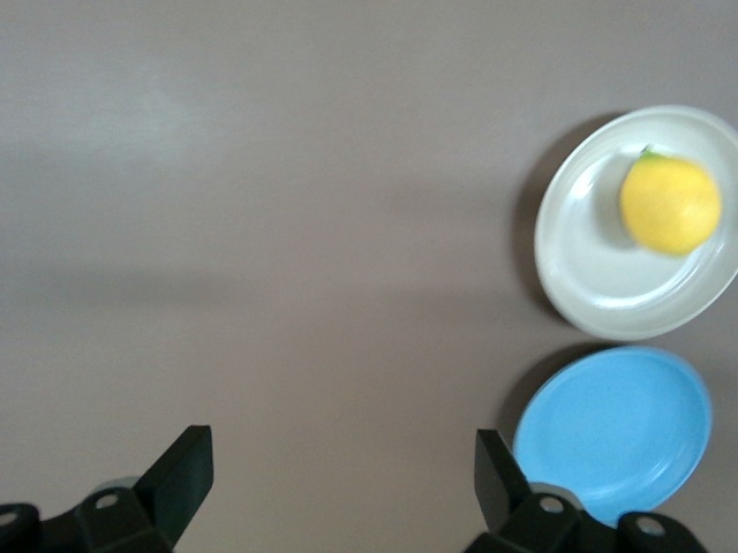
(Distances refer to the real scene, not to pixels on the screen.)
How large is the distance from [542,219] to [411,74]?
0.160 metres

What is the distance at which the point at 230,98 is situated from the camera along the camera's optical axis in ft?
1.149

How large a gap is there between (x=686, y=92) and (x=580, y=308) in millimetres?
202

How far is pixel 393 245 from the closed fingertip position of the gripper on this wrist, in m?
0.247

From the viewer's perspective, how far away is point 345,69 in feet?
1.151

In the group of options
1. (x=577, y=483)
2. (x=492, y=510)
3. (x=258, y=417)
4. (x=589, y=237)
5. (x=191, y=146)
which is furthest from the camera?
(x=577, y=483)

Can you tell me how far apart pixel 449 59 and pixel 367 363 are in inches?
10.63

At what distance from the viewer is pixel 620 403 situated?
439 millimetres

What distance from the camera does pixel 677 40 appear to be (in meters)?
0.363

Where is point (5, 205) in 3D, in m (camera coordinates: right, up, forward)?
(-0.297, 0.061, 0.358)

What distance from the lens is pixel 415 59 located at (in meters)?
0.353

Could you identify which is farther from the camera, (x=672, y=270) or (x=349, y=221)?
(x=672, y=270)

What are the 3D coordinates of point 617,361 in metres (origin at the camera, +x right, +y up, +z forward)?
(0.234, -0.076, 0.425)

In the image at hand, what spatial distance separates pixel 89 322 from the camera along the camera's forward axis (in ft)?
1.273

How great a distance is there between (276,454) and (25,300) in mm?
260

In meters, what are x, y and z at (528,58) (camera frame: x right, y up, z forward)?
(0.126, 0.181, 0.358)

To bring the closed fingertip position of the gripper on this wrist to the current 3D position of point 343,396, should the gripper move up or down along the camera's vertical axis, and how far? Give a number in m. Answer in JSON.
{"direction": "down", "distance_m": 0.048}

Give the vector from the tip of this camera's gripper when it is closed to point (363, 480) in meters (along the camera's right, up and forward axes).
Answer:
(0.001, -0.140, 0.287)

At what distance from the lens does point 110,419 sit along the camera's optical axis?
414 mm

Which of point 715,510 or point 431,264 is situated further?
point 715,510

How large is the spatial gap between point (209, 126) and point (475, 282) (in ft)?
0.856

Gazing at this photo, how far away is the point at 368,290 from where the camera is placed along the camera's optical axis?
1.311 ft

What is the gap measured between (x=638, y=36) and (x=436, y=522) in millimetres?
492

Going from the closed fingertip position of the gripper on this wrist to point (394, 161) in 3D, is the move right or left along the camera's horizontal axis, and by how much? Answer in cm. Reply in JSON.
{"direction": "right", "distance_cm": 2.9}

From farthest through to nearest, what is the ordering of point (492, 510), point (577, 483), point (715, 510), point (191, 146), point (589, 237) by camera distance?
point (715, 510)
point (577, 483)
point (589, 237)
point (191, 146)
point (492, 510)

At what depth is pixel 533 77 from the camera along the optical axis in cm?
36.2
